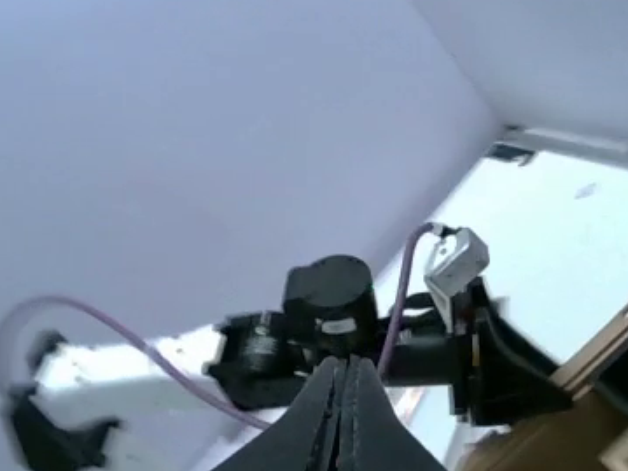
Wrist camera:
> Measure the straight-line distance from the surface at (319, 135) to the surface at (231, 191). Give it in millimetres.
Looks like 166 mm.
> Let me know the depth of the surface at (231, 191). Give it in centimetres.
I'd say 108.8 cm.
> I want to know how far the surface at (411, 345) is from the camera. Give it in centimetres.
The depth is 54.1 cm.
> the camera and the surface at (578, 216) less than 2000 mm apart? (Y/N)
Y
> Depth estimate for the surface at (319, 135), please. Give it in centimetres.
Maybe 111.8 cm.
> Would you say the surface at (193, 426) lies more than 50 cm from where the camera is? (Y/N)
Y
